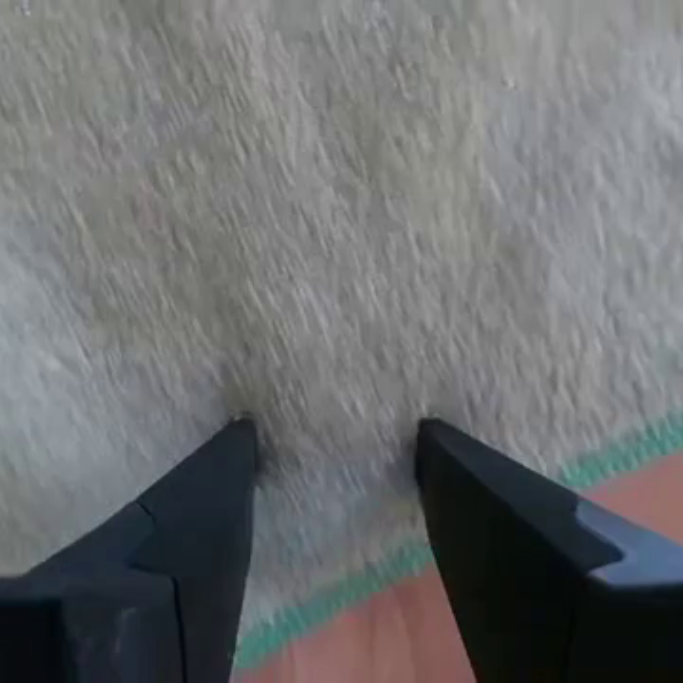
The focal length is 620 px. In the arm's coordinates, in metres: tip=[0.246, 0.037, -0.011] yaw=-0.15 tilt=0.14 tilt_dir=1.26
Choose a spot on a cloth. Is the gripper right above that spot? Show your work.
Cloth: at (329, 190)
Where the gripper would land: (341, 444)
Error right in the image: about -0.004 m
Error up in the image: about 0.044 m
Image right, in the arm's axes = (cos(yaw), sin(yaw)) = (cos(-0.15), sin(-0.15)) = (0.989, -0.149)
Image up, in the arm's axes = (-sin(yaw), cos(yaw)) = (0.149, 0.989)
Move = error right * image right + error up * image up = -0.004 * (0.989, -0.149) + 0.044 * (0.149, 0.989) = (0.003, 0.044) m
Target = tip + move = (0.246, 0.037) + (0.003, 0.044) = (0.249, 0.081) m
Distance to move = sqrt(0.003^2 + 0.044^2) = 0.044 m
Lined up (within 0.02 m)? 0.044 >= 0.02, so no
